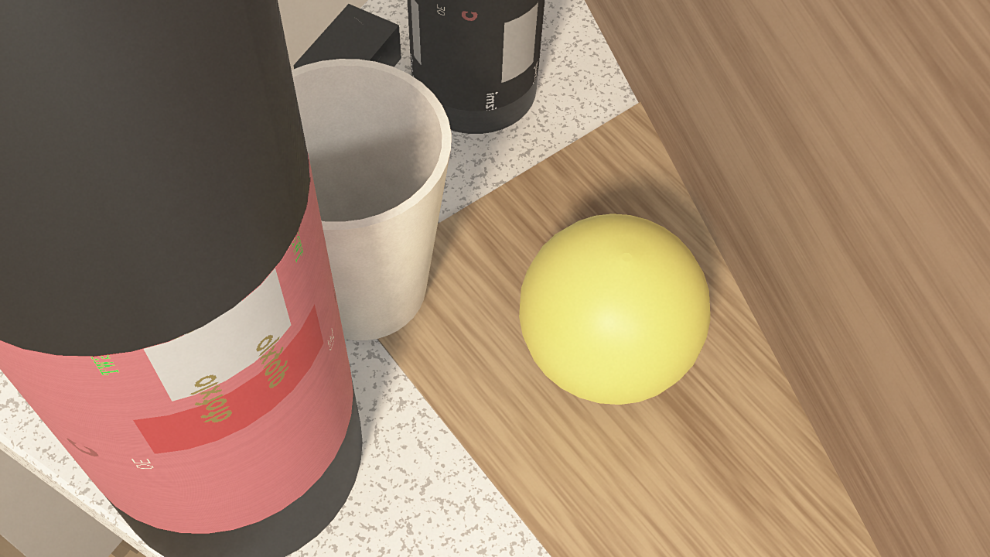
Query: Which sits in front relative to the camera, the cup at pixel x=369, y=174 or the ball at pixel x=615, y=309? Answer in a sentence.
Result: In the comparison between the cup at pixel x=369, y=174 and the ball at pixel x=615, y=309, the closer to the camera is the ball.
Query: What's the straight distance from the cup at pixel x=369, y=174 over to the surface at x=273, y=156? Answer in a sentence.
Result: The Euclidean distance from the cup at pixel x=369, y=174 to the surface at x=273, y=156 measures 0.180 m.
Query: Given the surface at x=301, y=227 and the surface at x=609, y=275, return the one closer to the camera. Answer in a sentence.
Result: In the comparison between the surface at x=301, y=227 and the surface at x=609, y=275, the closer to the camera is the surface at x=301, y=227.
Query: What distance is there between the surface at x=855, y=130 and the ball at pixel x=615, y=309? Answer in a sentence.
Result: The distance separating the surface at x=855, y=130 and the ball at pixel x=615, y=309 is roughly 0.090 m.
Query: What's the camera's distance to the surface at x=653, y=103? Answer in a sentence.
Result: The range from the camera to the surface at x=653, y=103 is 0.449 m.
